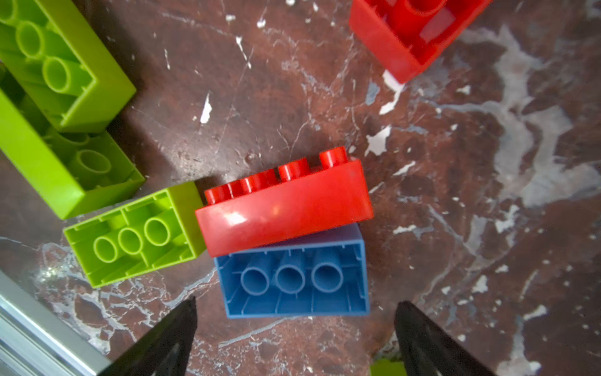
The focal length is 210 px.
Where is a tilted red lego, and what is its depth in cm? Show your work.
Position in the image: (286, 208)
Opposite edges: (198, 223), (364, 180)
Span in pixels = √((364 − 198)² + (223 − 180)²) = 171 px
Physical span ≈ 6.3 cm
Distance = focal length × physical span / span in pixels = 210 × 6.3 / 171 = 7.7 cm
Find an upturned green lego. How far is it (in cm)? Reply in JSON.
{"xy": [137, 234], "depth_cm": 9.9}
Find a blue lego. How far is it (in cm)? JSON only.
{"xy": [293, 286], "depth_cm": 9.5}
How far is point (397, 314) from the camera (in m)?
0.092
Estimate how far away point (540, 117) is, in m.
0.085
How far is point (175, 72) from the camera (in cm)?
10.3
